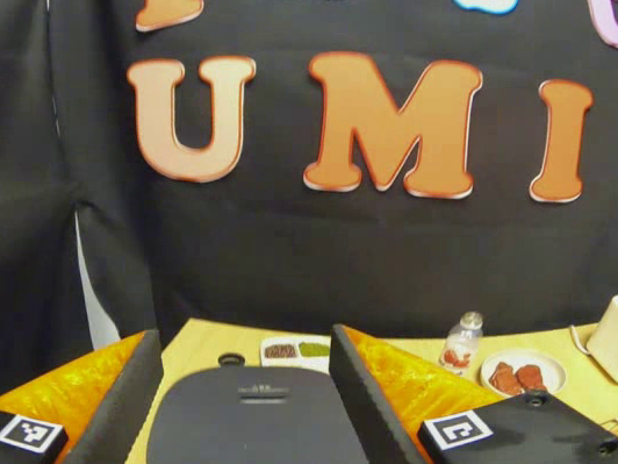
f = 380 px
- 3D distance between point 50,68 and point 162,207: 55.1 centimeters
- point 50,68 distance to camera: 72.5 centimeters
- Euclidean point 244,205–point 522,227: 65.8 centimeters
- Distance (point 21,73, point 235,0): 57.2 centimeters
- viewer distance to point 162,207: 88.5 centimeters
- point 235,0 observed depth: 66.1 centimeters
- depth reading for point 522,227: 77.4 centimeters
